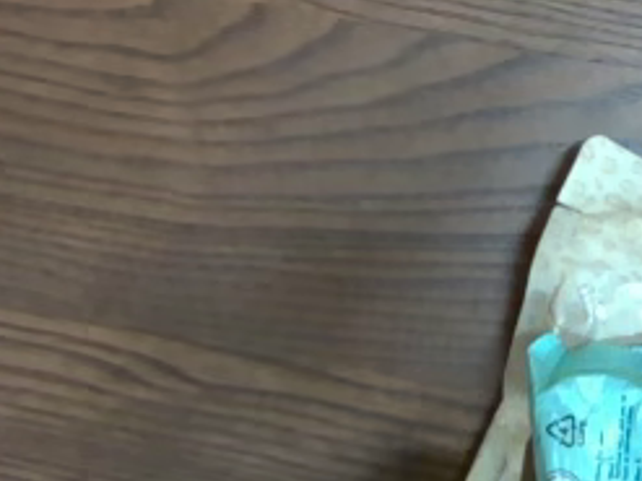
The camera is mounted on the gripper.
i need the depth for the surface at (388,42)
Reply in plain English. Approximately 29.9 centimeters.
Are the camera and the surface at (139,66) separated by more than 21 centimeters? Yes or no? Yes
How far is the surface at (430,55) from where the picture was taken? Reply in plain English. About 29.6 centimeters.
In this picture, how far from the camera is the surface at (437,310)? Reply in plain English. I'd estimate 29.5 centimeters.
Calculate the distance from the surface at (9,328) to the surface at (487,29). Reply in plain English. approx 20.0 centimeters
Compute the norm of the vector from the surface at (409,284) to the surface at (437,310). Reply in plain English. About 1.4 centimeters apart.
